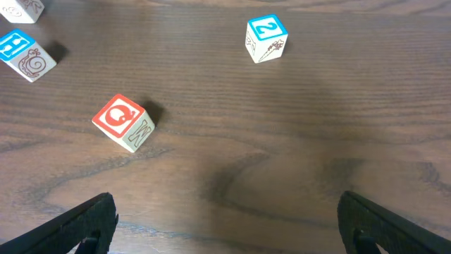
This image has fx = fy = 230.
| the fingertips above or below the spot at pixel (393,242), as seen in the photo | Above. |
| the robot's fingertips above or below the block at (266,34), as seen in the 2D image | Below. |
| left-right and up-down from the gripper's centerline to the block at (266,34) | Right by 3.9 centimeters and up by 6.1 centimeters. |
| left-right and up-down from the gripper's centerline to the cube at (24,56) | Left by 18.1 centimeters and up by 4.4 centimeters. |
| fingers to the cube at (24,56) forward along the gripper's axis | 13.9 centimeters. |
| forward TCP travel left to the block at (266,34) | 15.2 centimeters. |
